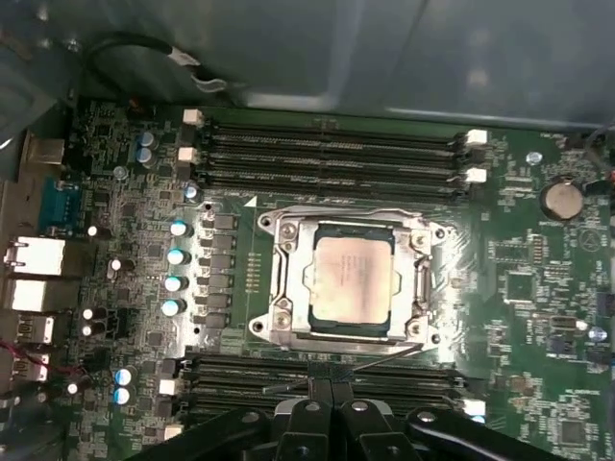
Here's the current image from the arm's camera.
distance camera point <496, 400>
Reply in plain English. -> Depth: 20.0 centimeters.
Give the depth of the metal-framed socket near <280, 289> relative to the camera. Reply in plain English. -> The depth is 20.0 centimeters.
Tell me the distance between the camera and the cpu near <355, 279>. Reply in plain English. -> 19.8 centimeters.
Looking at this photo, what's the depth of the green circuit board near <538, 307>? Reply in plain English. -> It's about 20.6 centimeters away.
